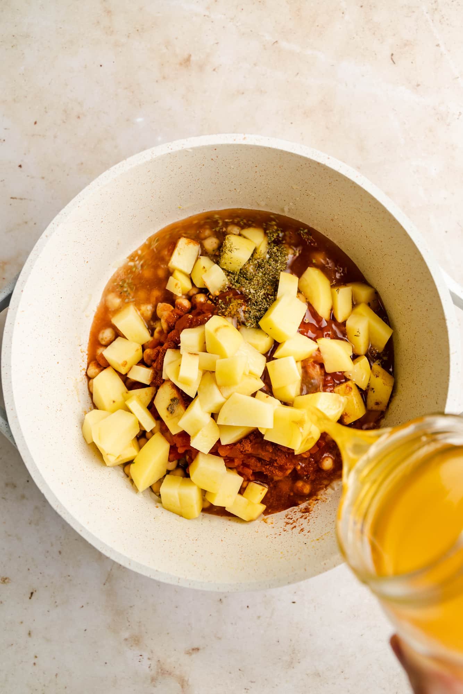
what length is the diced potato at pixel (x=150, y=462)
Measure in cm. 3.2
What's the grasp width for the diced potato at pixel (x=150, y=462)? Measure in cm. 1.8
